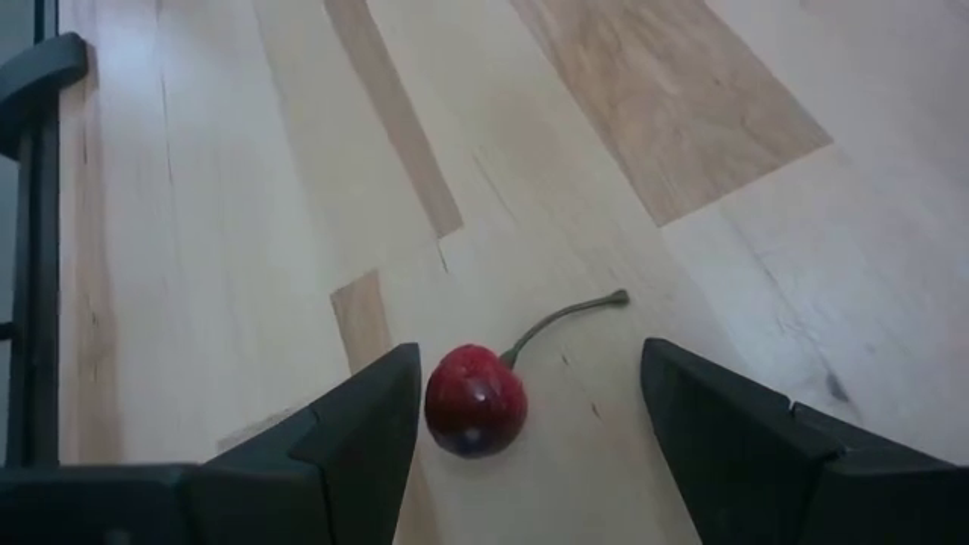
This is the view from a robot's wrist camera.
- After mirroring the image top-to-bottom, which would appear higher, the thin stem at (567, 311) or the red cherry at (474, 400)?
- The red cherry.
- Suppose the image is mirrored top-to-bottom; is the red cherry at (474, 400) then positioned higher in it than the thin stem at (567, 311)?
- Yes.
